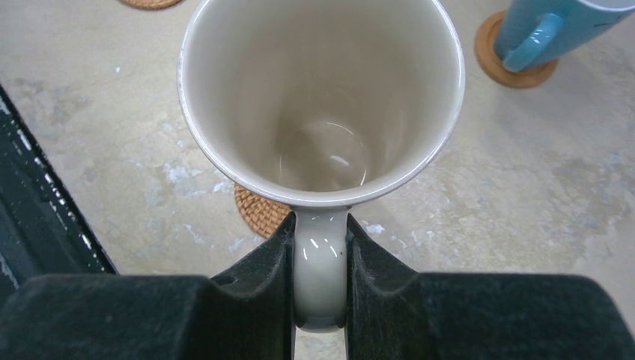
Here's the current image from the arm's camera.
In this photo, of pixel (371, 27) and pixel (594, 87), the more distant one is pixel (594, 87).
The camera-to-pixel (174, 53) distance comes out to 32.6 centimeters.
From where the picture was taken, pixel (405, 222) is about 30.3 centimeters away.
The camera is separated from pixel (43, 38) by 32.2 centimeters.
